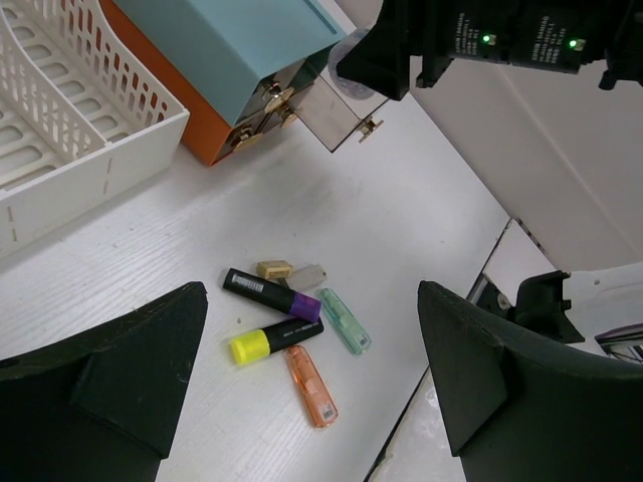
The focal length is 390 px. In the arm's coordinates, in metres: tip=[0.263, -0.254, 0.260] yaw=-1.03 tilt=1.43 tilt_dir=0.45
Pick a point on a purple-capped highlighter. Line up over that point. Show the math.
Purple-capped highlighter: at (288, 301)
Where the gripper would land: (170, 389)
Gap right in the image: about 0.098 m
Gap up in the image: about 0.093 m
Image right, in the arm's axes = (cos(yaw), sin(yaw)) = (cos(-1.03), sin(-1.03)) = (0.515, -0.857)
Image up, in the arm's axes = (-sin(yaw), cos(yaw)) = (0.857, 0.515)
Move = gap right * image right + gap up * image up = 0.098 * (0.515, -0.857) + 0.093 * (0.857, 0.515) = (0.130, -0.036) m
Target = tip + move = (0.263, -0.254) + (0.130, -0.036) = (0.393, -0.290) m
Length of the move = sqrt(0.130^2 + (-0.036)^2) = 0.135 m
Lined up before moving (within 0.02 m)? 0.135 >= 0.02, so no
